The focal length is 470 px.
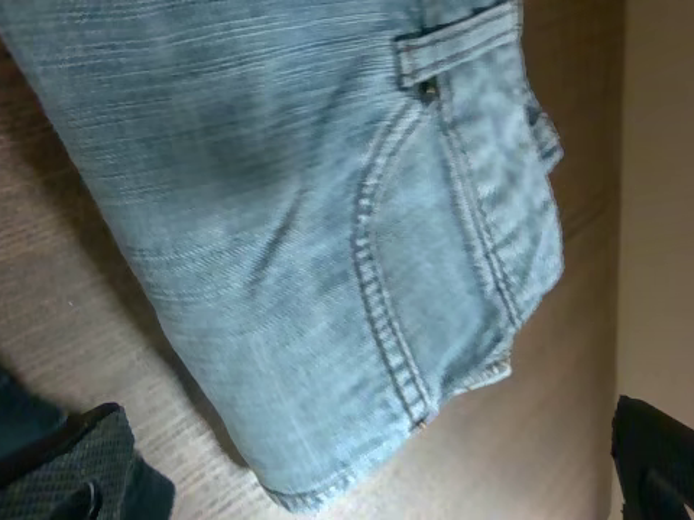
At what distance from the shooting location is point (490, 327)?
0.601ft

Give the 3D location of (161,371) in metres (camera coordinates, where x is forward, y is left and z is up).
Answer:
(0.149, 0.059, -0.035)

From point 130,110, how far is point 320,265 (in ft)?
0.195

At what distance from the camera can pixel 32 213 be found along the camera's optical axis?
0.120 meters

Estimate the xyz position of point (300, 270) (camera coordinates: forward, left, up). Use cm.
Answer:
(12.4, 1.2, -0.3)

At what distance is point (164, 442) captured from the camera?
6.03 inches

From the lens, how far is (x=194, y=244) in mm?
106

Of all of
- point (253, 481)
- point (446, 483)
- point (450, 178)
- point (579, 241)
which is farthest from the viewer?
point (579, 241)

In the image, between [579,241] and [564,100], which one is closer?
[564,100]

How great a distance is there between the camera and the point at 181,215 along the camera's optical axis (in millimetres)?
102

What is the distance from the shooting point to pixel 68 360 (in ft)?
0.431

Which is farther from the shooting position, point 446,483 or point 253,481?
point 446,483

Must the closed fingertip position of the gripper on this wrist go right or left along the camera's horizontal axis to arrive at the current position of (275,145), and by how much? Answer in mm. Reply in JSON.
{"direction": "left", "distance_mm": 17}

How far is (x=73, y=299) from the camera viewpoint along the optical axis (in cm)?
12.9

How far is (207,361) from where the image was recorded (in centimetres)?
12.3

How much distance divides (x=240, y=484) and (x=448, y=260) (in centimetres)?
11.4

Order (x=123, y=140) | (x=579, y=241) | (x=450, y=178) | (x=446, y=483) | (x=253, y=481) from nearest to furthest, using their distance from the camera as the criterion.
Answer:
(x=123, y=140) < (x=450, y=178) < (x=253, y=481) < (x=446, y=483) < (x=579, y=241)

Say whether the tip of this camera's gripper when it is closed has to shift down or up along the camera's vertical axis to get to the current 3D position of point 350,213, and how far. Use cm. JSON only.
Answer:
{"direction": "up", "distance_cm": 4.8}

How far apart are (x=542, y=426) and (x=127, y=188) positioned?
0.346 m

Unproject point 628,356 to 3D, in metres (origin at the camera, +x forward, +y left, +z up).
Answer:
(0.423, -0.257, -0.088)

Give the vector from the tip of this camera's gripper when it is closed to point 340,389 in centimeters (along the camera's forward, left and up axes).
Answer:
(4.8, 0.3, -0.5)

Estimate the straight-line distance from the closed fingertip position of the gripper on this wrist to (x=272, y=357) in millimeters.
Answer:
38

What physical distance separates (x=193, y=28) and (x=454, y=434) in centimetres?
24.8

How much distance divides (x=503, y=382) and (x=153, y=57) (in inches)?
10.81

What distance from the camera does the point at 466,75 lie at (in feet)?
0.472

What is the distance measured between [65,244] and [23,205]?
0.014 m

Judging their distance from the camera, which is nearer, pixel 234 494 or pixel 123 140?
pixel 123 140
